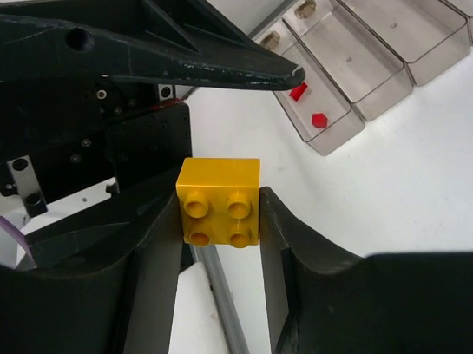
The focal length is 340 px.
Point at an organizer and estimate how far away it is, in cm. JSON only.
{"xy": [308, 108], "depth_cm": 54.6}
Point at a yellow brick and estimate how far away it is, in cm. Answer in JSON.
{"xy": [218, 190], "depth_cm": 12.7}
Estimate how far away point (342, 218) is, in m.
0.452
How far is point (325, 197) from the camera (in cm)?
47.6
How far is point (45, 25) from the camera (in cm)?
11.6
